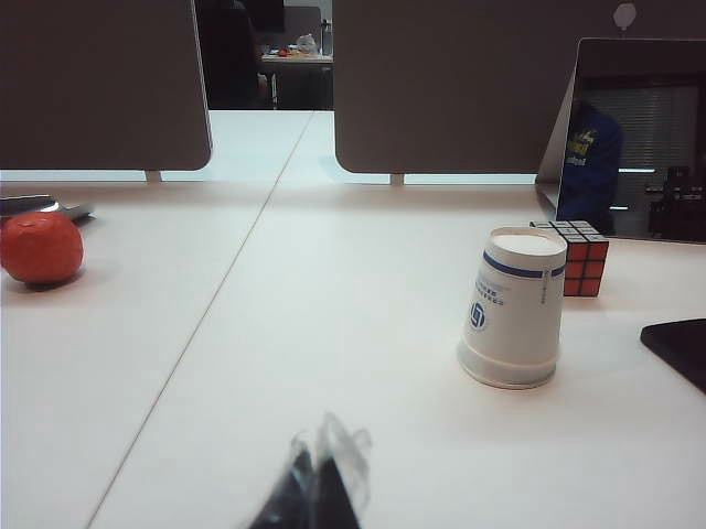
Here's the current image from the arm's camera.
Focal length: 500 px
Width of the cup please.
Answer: 6.1 centimetres.
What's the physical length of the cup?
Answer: 12.0 centimetres.
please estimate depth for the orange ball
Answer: 46.6 centimetres.
